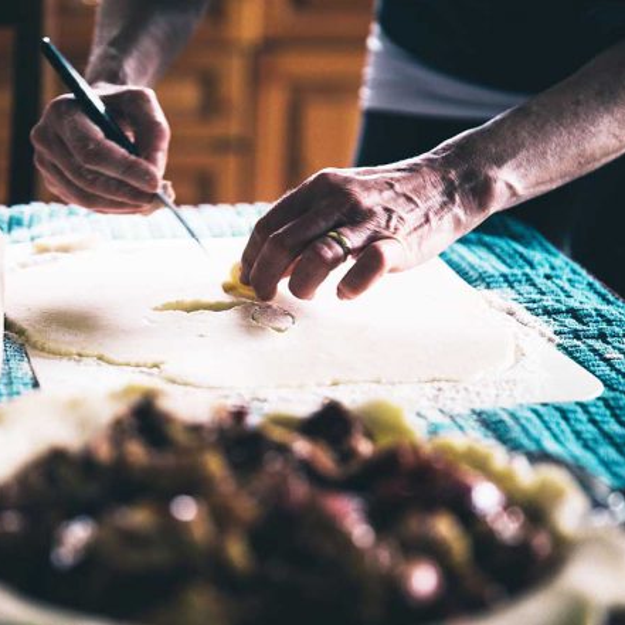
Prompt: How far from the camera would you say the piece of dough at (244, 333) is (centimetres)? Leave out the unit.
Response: 117

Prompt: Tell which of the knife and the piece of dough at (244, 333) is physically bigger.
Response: piece of dough

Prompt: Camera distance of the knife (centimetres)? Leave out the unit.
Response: 134

